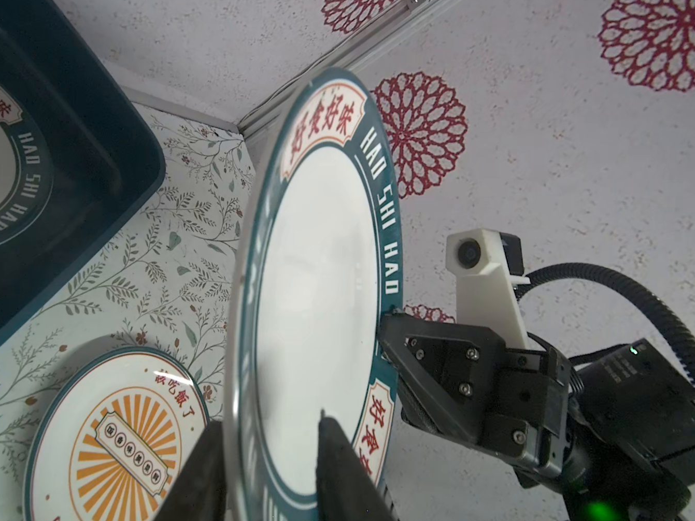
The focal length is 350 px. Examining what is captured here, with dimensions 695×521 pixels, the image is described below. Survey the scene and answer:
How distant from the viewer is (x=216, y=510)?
0.066 m

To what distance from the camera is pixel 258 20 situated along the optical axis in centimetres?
48.2

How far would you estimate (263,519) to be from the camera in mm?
89

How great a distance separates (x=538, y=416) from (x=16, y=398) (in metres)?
0.356

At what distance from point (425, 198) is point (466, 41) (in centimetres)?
24.9

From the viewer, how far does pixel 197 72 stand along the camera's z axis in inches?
20.32

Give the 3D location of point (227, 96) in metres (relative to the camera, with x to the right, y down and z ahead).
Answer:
(-0.230, -0.295, 0.615)

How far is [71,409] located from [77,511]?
0.236 feet

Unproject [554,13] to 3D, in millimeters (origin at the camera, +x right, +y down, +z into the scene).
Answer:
(299, -347, 576)

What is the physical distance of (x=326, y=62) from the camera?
0.646 meters

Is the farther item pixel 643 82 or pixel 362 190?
pixel 643 82

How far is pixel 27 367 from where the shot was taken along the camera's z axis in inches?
9.42

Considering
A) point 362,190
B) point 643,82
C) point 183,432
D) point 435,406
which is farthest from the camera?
point 643,82

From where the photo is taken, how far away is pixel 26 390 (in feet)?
0.774

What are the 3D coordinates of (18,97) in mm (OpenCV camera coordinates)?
(-326, -154, 278)

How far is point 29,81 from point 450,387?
0.463 metres

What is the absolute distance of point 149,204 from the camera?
401mm

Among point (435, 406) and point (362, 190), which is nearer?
point (362, 190)

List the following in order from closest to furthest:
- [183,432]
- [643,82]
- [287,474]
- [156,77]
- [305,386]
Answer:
[287,474] < [305,386] < [183,432] < [156,77] < [643,82]

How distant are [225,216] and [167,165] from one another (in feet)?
0.399

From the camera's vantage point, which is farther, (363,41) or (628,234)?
(363,41)

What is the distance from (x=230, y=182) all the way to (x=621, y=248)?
0.603 metres

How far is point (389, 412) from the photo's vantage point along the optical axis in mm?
217
